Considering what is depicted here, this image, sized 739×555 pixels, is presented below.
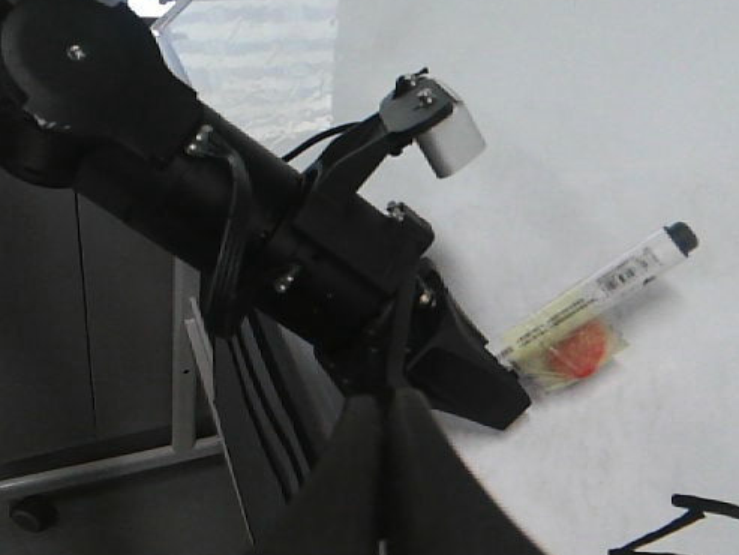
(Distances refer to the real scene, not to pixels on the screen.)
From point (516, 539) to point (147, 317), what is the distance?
1231 millimetres

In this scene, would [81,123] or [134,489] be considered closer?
[81,123]

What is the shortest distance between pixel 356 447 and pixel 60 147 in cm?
22.1

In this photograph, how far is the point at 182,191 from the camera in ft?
0.928

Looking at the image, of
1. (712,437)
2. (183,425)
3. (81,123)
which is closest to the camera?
(81,123)

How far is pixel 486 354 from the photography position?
1.071 feet

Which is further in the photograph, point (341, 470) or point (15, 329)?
point (15, 329)

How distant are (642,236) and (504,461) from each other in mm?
127

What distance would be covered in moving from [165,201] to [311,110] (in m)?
0.315

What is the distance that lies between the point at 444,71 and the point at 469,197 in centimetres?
11.8

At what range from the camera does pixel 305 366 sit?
0.438 metres

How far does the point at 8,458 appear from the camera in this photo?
4.405 ft

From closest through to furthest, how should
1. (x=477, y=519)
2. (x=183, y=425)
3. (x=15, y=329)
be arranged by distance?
(x=477, y=519) → (x=15, y=329) → (x=183, y=425)

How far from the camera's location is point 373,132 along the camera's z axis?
303 millimetres

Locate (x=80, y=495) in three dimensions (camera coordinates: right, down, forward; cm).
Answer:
(-54.1, 40.7, 141.9)

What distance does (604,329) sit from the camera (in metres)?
0.330

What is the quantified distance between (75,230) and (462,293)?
843 mm

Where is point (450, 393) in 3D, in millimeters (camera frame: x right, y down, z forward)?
(36, 52, 327)

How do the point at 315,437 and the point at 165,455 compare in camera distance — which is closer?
the point at 315,437

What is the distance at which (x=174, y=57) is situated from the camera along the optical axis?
75.8cm

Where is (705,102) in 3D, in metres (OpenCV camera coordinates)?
(0.171, -0.089, 0.369)

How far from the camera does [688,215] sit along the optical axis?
0.347 m

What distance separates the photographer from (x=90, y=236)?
43.60 inches
